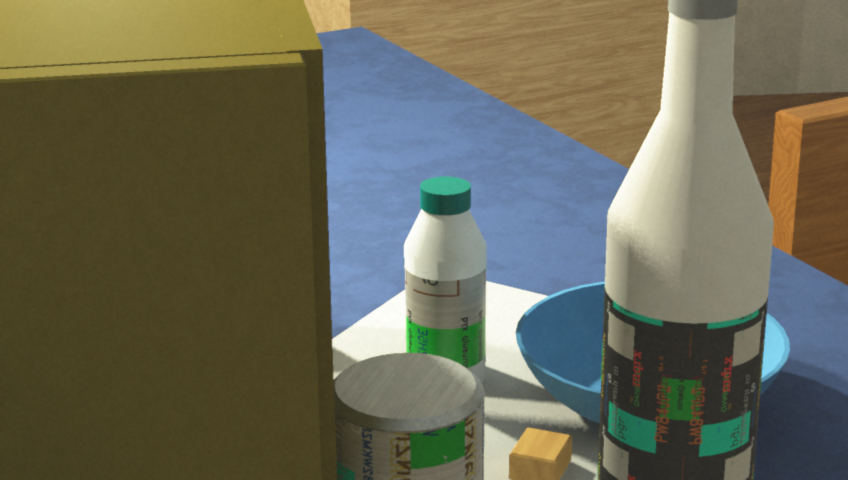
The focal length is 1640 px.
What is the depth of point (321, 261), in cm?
61.9
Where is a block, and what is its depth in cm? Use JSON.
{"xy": [540, 455], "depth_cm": 88.8}
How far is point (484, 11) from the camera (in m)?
2.752
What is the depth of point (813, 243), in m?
2.009
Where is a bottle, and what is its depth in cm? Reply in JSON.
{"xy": [446, 277], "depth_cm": 96.1}
